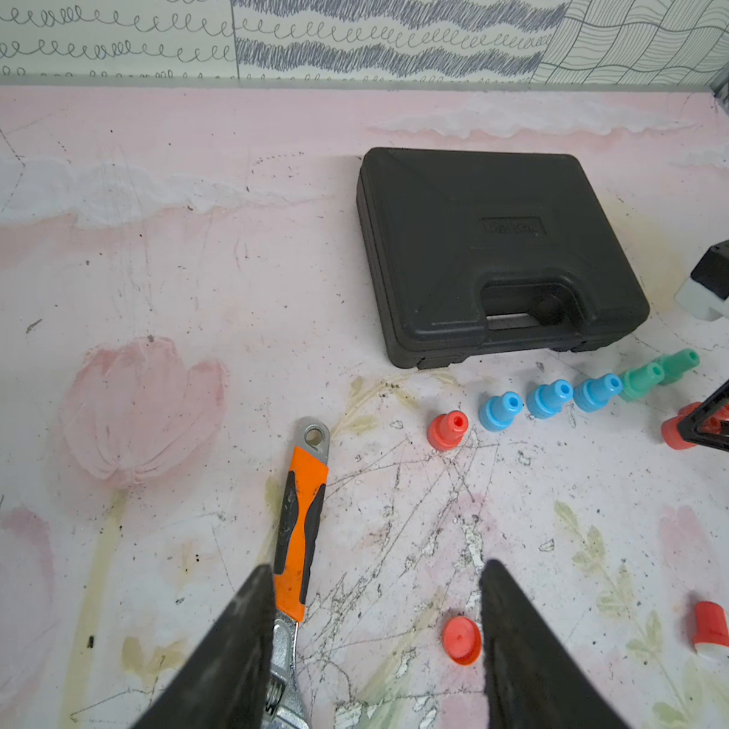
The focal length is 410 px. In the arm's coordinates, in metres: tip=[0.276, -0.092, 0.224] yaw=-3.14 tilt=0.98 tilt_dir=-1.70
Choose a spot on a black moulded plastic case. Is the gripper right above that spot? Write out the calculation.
Black moulded plastic case: at (498, 262)
Where the gripper would land: (320, 589)
Error right in the picture ≈ 0.126 m
Error up in the picture ≈ 0.223 m
Picture right, in the arm's axes = (cos(yaw), sin(yaw)) = (cos(-3.14), sin(-3.14)) = (-1.000, -0.002)
Picture up, in the arm's axes = (-sin(yaw), cos(yaw)) = (0.002, -1.000)
Move = error right × picture right + error up × picture up = 0.126 × (-1.000, -0.002) + 0.223 × (0.002, -1.000) = (-0.126, -0.223) m
Target = tip + move = (0.276, -0.092) + (-0.126, -0.223) = (0.150, -0.315) m
Distance to move = √((-0.126)² + (-0.223)²) = 0.256 m
Lined up (within 0.02 m)? 0.256 ≥ 0.02, so no
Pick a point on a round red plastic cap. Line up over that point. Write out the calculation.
Round red plastic cap: at (462, 633)
Where the gripper would land: (320, 589)
Error right in the picture ≈ 0.098 m
Error up in the picture ≈ -0.026 m
Picture right, in the arm's axes = (cos(yaw), sin(yaw)) = (cos(-3.14), sin(-3.14)) = (-1.000, -0.002)
Picture up, in the arm's axes = (-sin(yaw), cos(yaw)) = (0.002, -1.000)
Move = error right × picture right + error up × picture up = 0.098 × (-1.000, -0.002) + (-0.026) × (0.002, -1.000) = (-0.098, 0.026) m
Target = tip + move = (0.276, -0.092) + (-0.098, 0.026) = (0.178, -0.066) m
Distance to move = √((-0.098)² + 0.026²) = 0.101 m
Lined up to begin with (within 0.02 m)? 0.101 ≥ 0.02, so no
